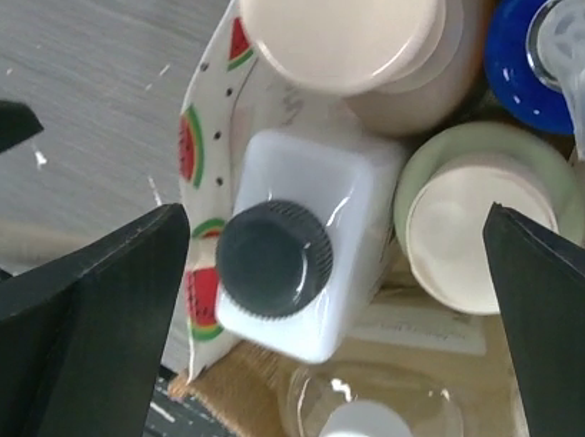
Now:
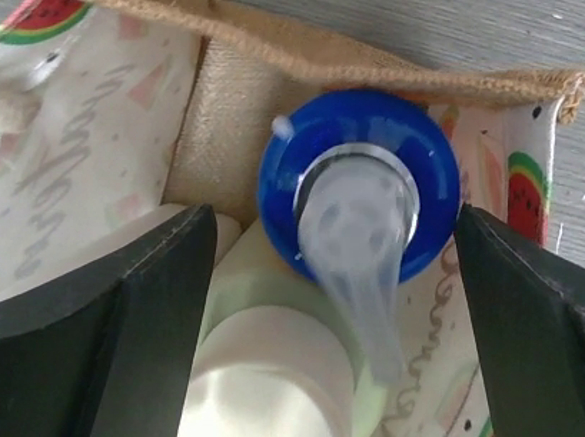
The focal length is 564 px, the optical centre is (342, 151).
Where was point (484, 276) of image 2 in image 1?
on the gripper
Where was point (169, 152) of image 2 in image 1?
hidden
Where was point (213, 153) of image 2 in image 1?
hidden
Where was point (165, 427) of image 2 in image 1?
on the gripper
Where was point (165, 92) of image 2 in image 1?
hidden
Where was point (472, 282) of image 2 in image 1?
on the gripper
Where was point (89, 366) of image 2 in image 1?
on the gripper
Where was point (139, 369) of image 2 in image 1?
on the gripper
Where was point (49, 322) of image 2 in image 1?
on the gripper
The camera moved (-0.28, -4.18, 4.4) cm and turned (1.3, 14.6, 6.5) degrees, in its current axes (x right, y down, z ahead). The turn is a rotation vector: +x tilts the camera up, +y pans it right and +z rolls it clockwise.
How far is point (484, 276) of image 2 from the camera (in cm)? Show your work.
In image 1: it moves with the camera, so can't triangulate
Depth ≈ 12.3 cm
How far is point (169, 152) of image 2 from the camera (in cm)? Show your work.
In image 1: hidden, so can't triangulate
Depth ≈ 27.9 cm
